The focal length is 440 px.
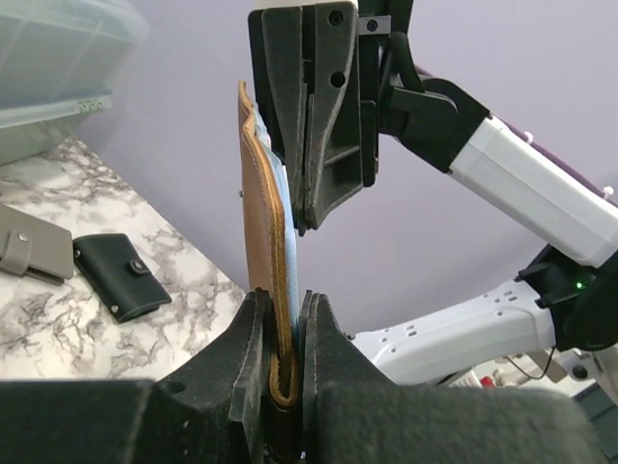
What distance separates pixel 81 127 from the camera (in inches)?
27.65

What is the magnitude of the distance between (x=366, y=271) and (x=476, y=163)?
0.415 m

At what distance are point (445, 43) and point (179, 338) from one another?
21.25 inches

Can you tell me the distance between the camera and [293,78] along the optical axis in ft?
0.738

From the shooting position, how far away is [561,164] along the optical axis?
375 millimetres

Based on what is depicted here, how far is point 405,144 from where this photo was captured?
33.7cm

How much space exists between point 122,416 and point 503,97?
2.367ft

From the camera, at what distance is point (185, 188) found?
727mm

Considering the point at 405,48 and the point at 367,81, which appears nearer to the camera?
the point at 367,81

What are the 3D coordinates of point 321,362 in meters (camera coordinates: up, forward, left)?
(-0.026, 0.086, -0.002)

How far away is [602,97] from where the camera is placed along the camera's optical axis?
0.643 m

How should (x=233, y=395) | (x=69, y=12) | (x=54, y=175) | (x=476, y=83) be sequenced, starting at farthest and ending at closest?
(x=476, y=83), (x=54, y=175), (x=69, y=12), (x=233, y=395)

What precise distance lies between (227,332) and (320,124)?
0.460 ft

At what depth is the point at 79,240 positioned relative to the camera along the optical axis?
0.472m

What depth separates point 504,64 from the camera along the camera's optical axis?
63.9 cm

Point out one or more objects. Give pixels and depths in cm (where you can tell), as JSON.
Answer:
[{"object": "folded leather", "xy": [251, 208]}, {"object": "light blue card", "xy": [289, 253], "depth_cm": 10.9}]

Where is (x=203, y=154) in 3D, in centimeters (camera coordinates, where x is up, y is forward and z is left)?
(12.3, 71.0, 16.9)

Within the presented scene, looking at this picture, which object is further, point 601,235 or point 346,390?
point 601,235
